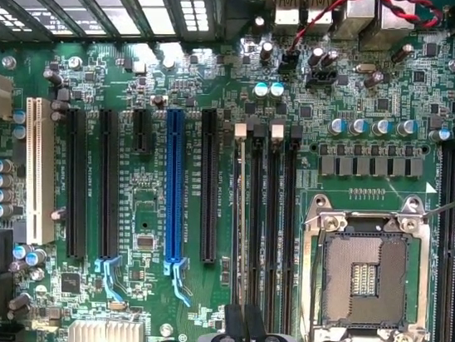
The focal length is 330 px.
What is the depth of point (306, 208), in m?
0.198
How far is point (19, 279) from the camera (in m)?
0.206
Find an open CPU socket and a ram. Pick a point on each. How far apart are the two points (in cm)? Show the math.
Open CPU socket: at (364, 277), depth ≈ 19.8 cm
Ram: at (240, 215), depth ≈ 19.8 cm
Gap in the image plane ≈ 8.5 cm
Depth gap = 19.8 − 19.8 = 0.0 cm
Straight-line distance = √(gap in the image plane² + depth gap²) = √(8.5² + 0.0²) = 8.5 cm
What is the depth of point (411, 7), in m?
0.163
